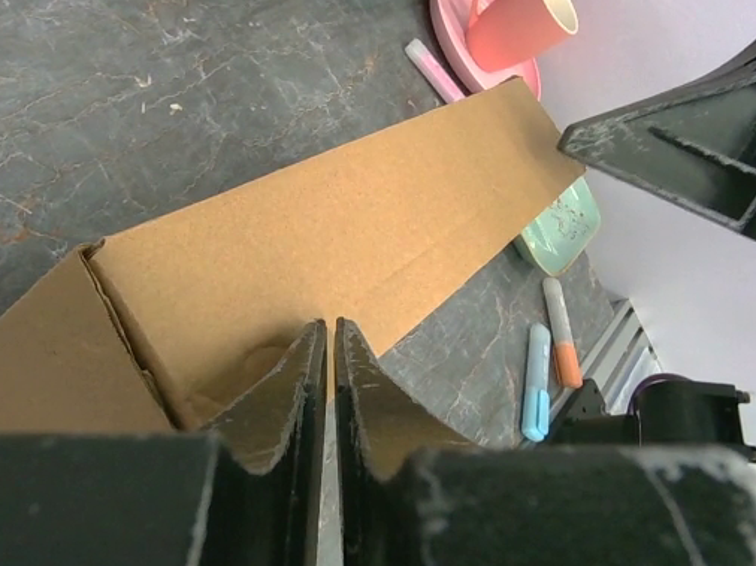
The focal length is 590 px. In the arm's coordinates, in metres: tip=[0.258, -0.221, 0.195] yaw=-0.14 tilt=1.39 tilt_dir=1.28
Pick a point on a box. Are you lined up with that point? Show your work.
Box: at (162, 320)
Spot straight below the gripper: (327, 335)
Gap right in the picture ≈ -0.041 m
Gap up in the picture ≈ -0.004 m
Picture right, in the arm's axes = (cos(yaw), sin(yaw)) = (cos(-0.14), sin(-0.14)) = (0.990, -0.140)
Picture up, in the arm's axes = (-sin(yaw), cos(yaw)) = (0.140, 0.990)
Move = gap right × picture right + gap up × picture up = -0.041 × (0.990, -0.140) + (-0.004) × (0.140, 0.990) = (-0.041, 0.002) m
Goal = tip + move = (0.258, -0.221) + (-0.041, 0.002) = (0.217, -0.219) m
Distance to move = √((-0.041)² + 0.002²) = 0.041 m
Lined up (within 0.02 m)? 0.041 ≥ 0.02, so no
